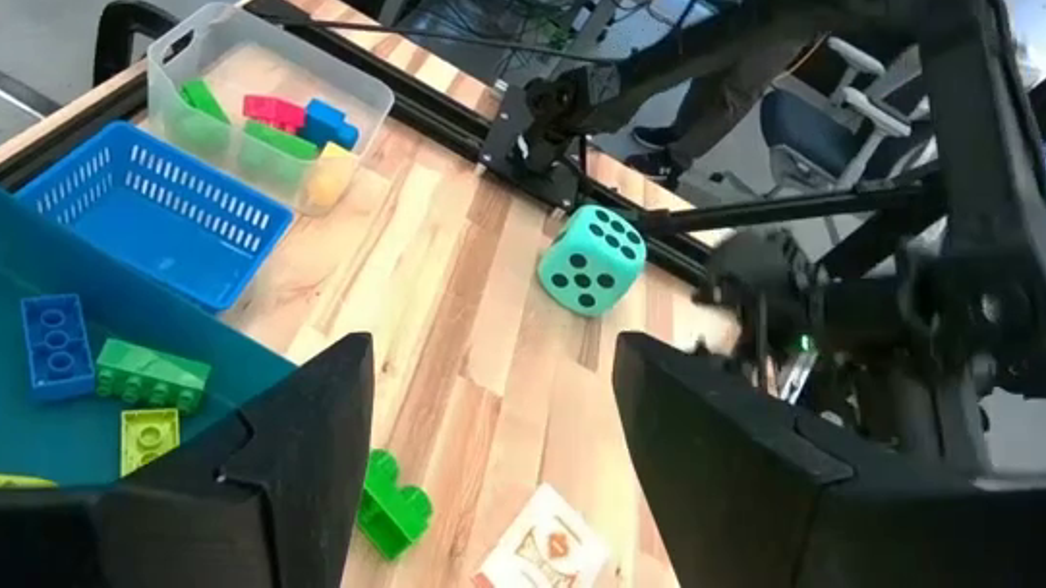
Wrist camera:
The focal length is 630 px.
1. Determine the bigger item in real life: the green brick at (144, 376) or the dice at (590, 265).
The dice
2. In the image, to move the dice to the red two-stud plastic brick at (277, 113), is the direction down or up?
Up
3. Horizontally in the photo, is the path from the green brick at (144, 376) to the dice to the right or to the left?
Right
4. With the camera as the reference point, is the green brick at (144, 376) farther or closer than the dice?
Closer
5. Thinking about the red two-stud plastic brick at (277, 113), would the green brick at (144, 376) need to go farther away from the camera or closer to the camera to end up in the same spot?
Farther
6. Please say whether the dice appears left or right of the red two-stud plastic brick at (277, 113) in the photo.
Right
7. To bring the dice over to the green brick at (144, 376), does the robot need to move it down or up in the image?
Down
